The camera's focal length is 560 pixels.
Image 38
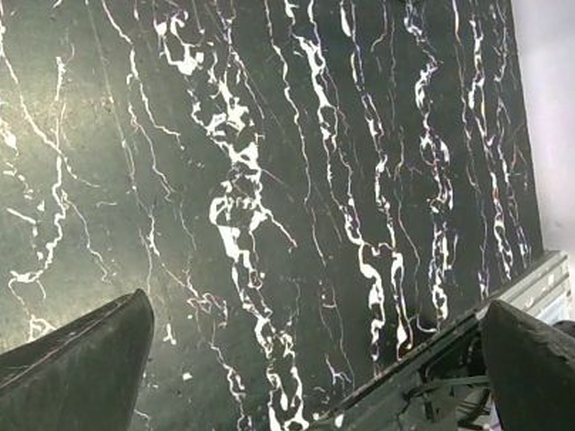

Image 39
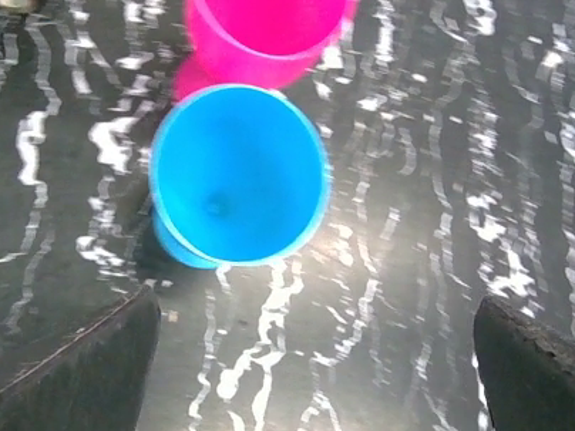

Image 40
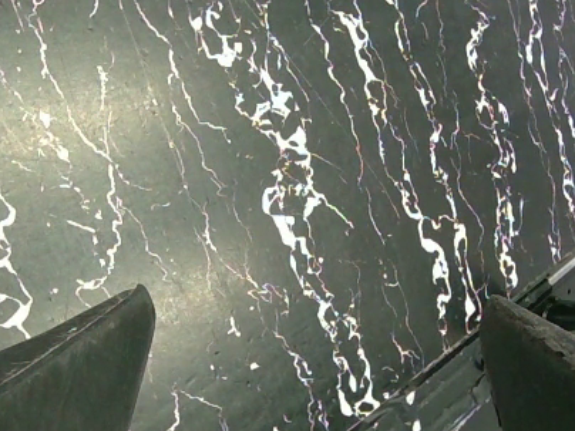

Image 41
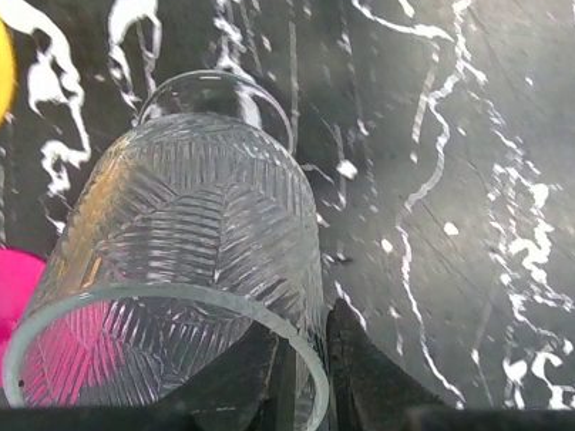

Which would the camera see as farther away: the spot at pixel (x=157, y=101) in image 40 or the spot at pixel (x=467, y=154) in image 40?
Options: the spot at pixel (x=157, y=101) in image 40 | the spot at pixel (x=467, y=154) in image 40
the spot at pixel (x=467, y=154) in image 40

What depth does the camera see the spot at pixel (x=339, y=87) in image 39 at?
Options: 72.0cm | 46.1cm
46.1cm

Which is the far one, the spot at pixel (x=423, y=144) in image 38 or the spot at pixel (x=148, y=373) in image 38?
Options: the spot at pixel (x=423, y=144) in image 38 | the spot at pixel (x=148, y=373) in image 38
the spot at pixel (x=423, y=144) in image 38

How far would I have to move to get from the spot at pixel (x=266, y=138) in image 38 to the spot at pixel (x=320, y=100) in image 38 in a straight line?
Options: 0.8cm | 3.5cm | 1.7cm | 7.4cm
7.4cm

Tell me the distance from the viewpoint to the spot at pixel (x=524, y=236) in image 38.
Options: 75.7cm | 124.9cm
75.7cm

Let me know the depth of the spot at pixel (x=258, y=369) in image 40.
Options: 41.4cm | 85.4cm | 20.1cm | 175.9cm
41.4cm

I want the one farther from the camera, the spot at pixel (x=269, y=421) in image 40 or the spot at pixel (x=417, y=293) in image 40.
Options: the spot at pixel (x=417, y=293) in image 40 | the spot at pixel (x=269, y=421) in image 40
the spot at pixel (x=417, y=293) in image 40

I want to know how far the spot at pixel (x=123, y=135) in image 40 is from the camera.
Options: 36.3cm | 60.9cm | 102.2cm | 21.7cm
36.3cm

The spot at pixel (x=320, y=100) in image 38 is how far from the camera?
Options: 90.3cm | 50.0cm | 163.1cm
50.0cm

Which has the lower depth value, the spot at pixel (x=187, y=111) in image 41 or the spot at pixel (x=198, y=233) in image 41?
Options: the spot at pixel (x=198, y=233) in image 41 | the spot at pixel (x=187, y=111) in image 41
the spot at pixel (x=198, y=233) in image 41

